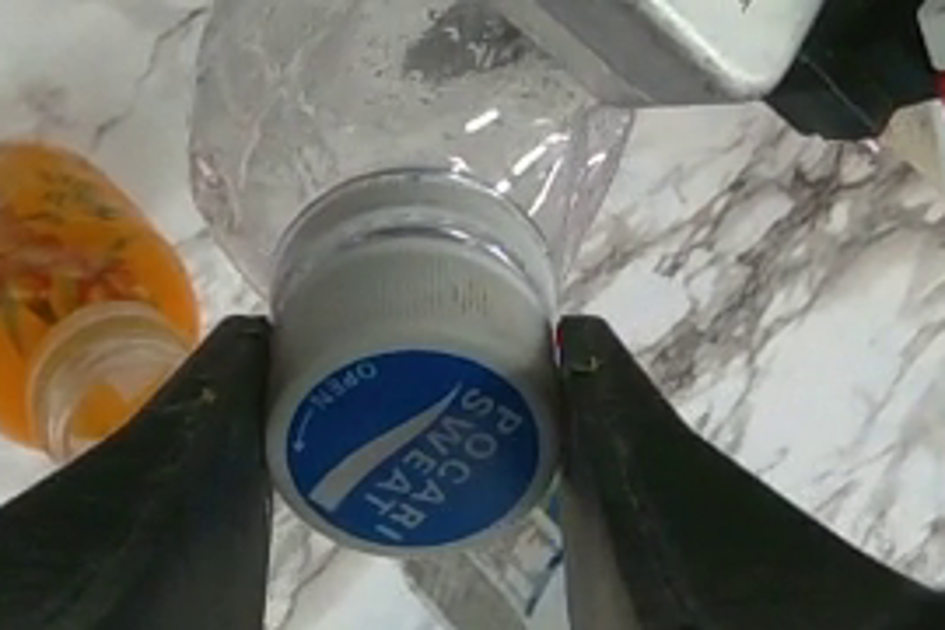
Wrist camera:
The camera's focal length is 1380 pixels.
Q: From the point of view of a person staring straight into this camera, is the short orange bottle located at <57, 299> toward their right or left?
A: right
Q: If a flash went off at the camera, which object would its light reach last, the small blue-topped white plastic cap located at <414, 299> or the short orange bottle located at <57, 299>?
A: the short orange bottle
Q: If the arm was aimed at the small blue-topped white plastic cap located at <414, 299> but stopped at the short orange bottle located at <57, 299>, on which side of its target did it miss, left or right?
A: left
Q: Using a depth slice that isolates whichever of the small blue-topped white plastic cap located at <414, 299> and the short orange bottle located at <57, 299> is nearer, would the slice exclude the short orange bottle located at <57, 299>?
A: yes
